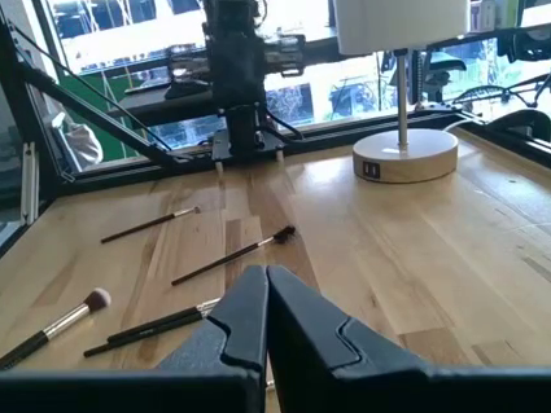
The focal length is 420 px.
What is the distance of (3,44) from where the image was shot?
597 millimetres

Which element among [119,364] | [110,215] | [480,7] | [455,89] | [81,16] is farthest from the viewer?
[455,89]

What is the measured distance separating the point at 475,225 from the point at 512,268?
80 millimetres

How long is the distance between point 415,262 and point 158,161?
0.48 meters

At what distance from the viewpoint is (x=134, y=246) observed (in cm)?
51.1

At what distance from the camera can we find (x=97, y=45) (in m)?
3.33

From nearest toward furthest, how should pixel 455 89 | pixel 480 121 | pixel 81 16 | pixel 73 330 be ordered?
1. pixel 73 330
2. pixel 480 121
3. pixel 81 16
4. pixel 455 89

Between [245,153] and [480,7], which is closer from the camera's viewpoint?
[245,153]

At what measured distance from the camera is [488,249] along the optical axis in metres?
0.41

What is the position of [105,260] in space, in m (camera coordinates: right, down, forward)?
(-0.205, 0.066, 0.488)

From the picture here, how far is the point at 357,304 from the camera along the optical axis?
0.36 metres

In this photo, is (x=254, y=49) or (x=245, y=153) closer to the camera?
(x=254, y=49)

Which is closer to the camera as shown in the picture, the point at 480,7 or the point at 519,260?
the point at 519,260

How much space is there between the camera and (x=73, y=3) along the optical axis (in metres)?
3.20

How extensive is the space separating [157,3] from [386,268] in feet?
11.53

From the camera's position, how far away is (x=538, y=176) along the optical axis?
0.53 m

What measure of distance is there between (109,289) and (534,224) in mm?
433

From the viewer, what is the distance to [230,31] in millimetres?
560

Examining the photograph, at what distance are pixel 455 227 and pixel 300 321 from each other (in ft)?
1.38

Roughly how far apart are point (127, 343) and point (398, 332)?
0.721 ft

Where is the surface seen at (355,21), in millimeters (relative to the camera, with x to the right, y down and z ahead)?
(93, -219, 513)

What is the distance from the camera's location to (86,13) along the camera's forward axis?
10.632 ft

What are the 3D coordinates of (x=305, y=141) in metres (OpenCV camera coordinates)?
(0.049, -0.113, 0.750)
